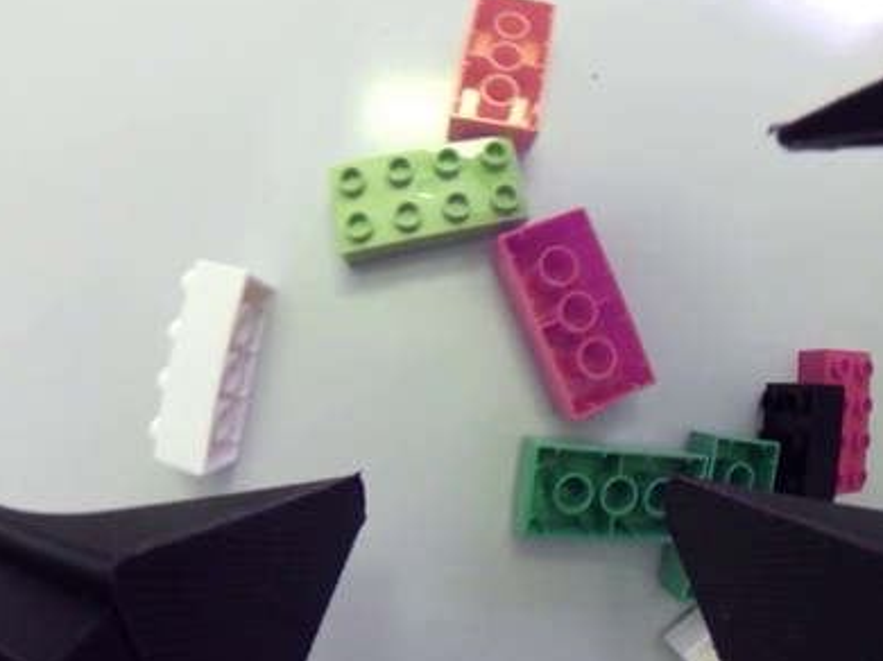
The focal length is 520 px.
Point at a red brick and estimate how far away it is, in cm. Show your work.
Position in the image: (576, 311)
Endpoints: (533, 223), (610, 405)
Size in pixels = sqrt((610 - 533)^2 + (405 - 223)^2) = 198 px
Physical size: about 6.4 cm
Depth = focal length * physical size / size in pixels = 520 * 6.4 / 198 = 16.8 cm
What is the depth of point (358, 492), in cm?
11.1
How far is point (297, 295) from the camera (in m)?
0.17
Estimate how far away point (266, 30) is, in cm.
16.8
